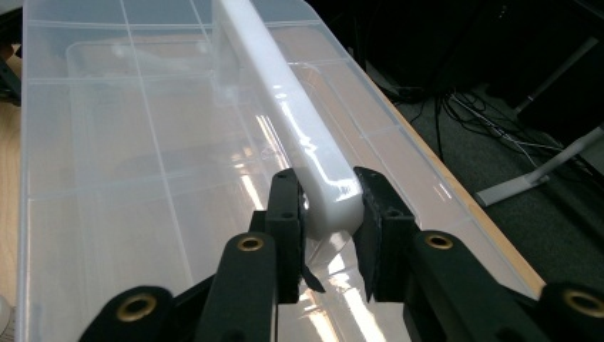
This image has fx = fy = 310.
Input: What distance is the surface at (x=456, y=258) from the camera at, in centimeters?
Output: approx. 6.5 cm
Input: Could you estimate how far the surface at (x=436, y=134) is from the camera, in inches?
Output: approx. 61.2 in
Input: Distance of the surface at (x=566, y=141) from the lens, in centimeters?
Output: approx. 168.8 cm
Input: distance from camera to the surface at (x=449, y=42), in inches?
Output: approx. 53.1 in
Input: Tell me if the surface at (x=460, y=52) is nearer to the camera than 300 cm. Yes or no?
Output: yes
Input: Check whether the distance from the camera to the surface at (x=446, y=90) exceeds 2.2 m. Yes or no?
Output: no
